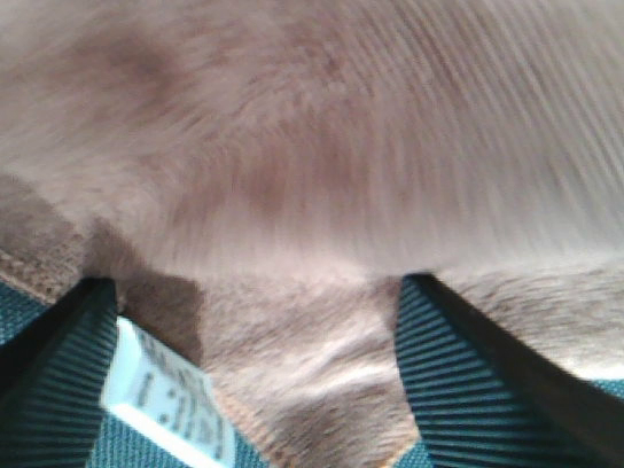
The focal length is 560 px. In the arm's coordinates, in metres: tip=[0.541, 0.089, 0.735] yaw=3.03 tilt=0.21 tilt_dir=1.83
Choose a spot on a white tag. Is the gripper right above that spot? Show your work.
White tag: at (165, 399)
Going straight down, the gripper lands at: (253, 306)
Gap right in the image ≈ -0.018 m
Gap up in the image ≈ -0.007 m
Image right, in the arm's axes = (cos(yaw), sin(yaw)) = (cos(3.03), sin(3.03)) = (-0.994, 0.111)
Image up, in the arm's axes = (-sin(yaw), cos(yaw)) = (-0.111, -0.994)
Move = gap right * image right + gap up * image up = -0.018 * (-0.994, 0.111) + (-0.007) * (-0.111, -0.994) = (0.019, 0.005) m
Target = tip + move = (0.541, 0.089) + (0.019, 0.005) = (0.560, 0.094) m
Distance to move = sqrt(0.019^2 + 0.005^2) = 0.01965 m
Lined up (within 0.02 m)? 0.01965 < 0.02, so yes
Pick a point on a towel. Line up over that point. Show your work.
Towel: at (270, 125)
Going straight down, the gripper lands at: (253, 306)
Gap right in the image ≈ 0.002 m
Gap up in the image ≈ 0.044 m
Image right, in the arm's axes = (cos(yaw), sin(yaw)) = (cos(3.03), sin(3.03)) = (-0.994, 0.111)
Image up, in the arm's axes = (-sin(yaw), cos(yaw)) = (-0.111, -0.994)
Move = gap right * image right + gap up * image up = 0.002 * (-0.994, 0.111) + 0.044 * (-0.111, -0.994) = (-0.007, -0.044) m
Target = tip + move = (0.541, 0.089) + (-0.007, -0.044) = (0.534, 0.045) m
Distance to move = sqrt((-0.007)^2 + (-0.044)^2) = 0.045 m
Lined up before the move (within 0.02 m)? 0.045 >= 0.02, so no
